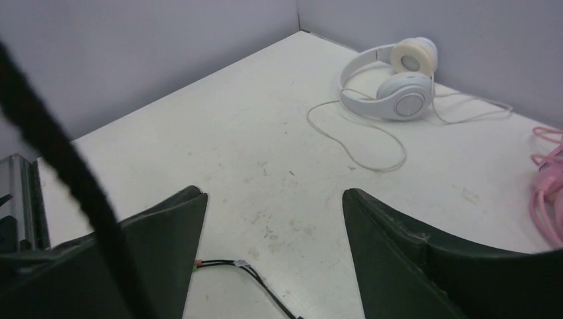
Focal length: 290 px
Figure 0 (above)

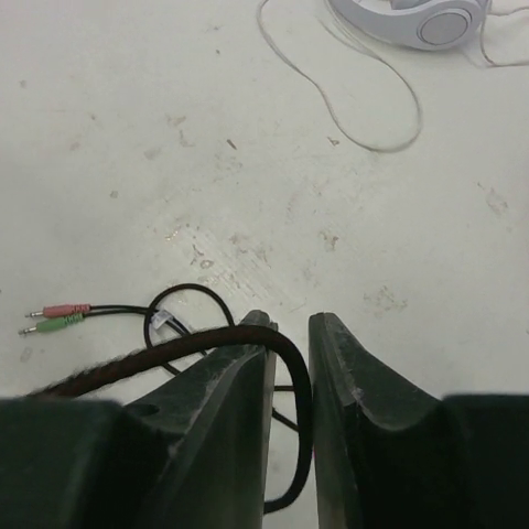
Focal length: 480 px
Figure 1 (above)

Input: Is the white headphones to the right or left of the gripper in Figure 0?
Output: Right.
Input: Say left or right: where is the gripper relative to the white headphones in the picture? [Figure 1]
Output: Left.
